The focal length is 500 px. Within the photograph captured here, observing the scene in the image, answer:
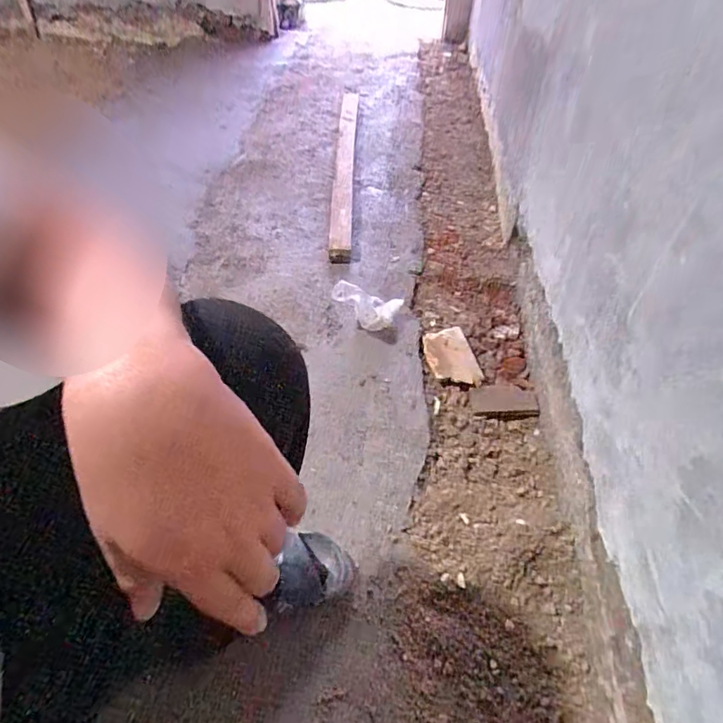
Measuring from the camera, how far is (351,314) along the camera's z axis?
1.115 m

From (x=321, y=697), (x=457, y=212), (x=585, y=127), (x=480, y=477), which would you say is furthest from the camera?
(x=457, y=212)

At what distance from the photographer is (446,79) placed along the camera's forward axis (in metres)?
2.326

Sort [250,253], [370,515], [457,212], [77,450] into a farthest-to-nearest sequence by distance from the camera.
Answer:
1. [457,212]
2. [250,253]
3. [370,515]
4. [77,450]

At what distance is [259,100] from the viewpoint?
186.7 cm

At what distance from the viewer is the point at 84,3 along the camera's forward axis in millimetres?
2076

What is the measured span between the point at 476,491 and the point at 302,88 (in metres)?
1.687

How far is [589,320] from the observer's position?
2.600ft

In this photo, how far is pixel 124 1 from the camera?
2042mm

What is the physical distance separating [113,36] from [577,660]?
8.886ft

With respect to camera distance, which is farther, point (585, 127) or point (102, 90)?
point (102, 90)

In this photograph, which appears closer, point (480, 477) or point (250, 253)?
point (480, 477)

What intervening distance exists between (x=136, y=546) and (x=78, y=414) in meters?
0.073

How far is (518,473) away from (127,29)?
94.20 inches

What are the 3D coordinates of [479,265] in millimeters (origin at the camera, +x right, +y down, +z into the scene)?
(302, -246, 1279)

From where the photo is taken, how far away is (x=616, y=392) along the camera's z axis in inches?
26.40

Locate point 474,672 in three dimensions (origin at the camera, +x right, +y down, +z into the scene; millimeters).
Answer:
(157, 431, 694)

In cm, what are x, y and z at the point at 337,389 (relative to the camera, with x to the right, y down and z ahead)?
(-4.7, 5.5, 99.7)

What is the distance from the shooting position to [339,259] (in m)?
1.274

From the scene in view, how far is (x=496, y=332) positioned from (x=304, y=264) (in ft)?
1.652

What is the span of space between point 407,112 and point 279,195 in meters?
0.745

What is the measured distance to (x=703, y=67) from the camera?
0.868 meters

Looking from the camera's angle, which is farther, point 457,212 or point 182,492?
point 457,212
